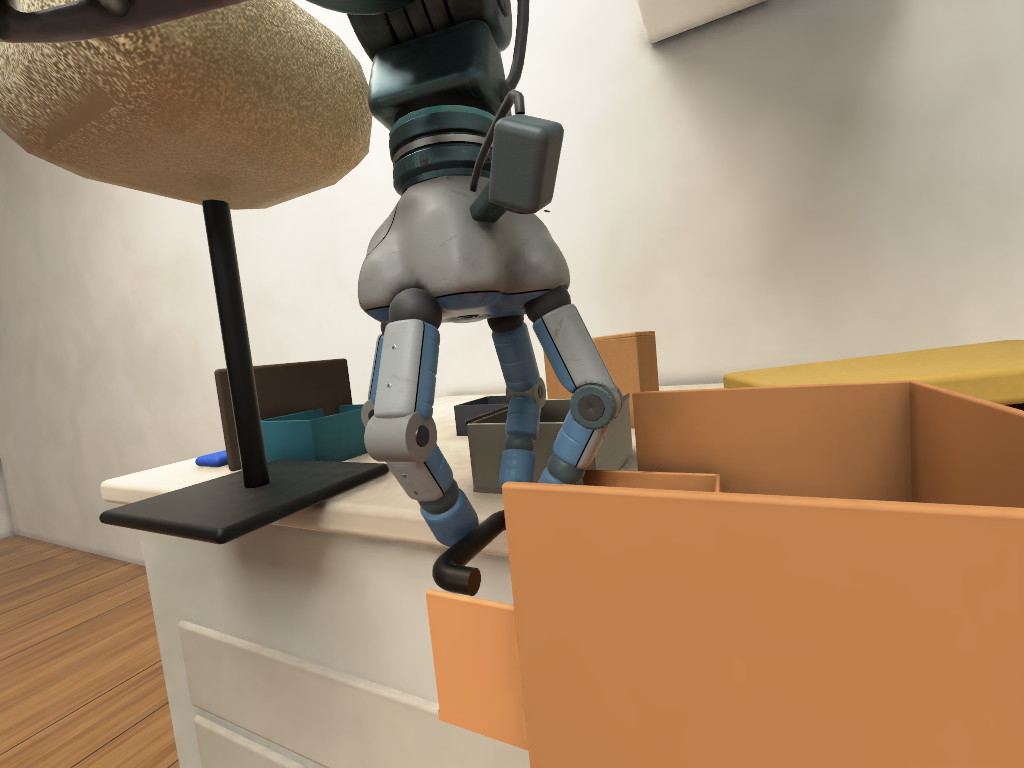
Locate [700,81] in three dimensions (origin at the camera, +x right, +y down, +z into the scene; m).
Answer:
(0.394, -0.632, 0.920)

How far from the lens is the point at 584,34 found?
1.01 meters

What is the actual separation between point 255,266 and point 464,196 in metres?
1.69

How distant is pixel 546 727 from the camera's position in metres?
0.10

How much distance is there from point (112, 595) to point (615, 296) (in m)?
2.44

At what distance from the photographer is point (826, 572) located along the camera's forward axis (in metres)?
0.07

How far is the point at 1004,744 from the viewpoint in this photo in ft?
0.22

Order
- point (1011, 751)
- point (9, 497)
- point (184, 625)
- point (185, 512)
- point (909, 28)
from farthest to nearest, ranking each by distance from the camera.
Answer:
point (9, 497)
point (909, 28)
point (184, 625)
point (185, 512)
point (1011, 751)

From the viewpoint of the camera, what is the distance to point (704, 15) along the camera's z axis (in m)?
0.88

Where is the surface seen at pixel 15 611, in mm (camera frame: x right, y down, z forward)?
(-2097, 961, 1860)

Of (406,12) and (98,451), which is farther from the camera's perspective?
(98,451)

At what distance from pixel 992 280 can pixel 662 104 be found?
0.69 meters

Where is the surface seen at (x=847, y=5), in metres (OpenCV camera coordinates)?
(0.614, -0.692, 0.806)

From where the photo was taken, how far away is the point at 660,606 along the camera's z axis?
3.43 inches

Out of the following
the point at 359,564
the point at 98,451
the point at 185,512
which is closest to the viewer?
the point at 185,512

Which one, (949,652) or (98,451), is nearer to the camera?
(949,652)

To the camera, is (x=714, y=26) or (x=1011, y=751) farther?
(x=714, y=26)

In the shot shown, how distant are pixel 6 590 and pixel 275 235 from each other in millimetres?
2222

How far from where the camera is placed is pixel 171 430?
194.8cm

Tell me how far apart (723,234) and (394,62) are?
0.90 m

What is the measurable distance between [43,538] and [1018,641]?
160.29 inches

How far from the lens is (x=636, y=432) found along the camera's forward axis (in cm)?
24.2

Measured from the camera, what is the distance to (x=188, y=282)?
1.77m
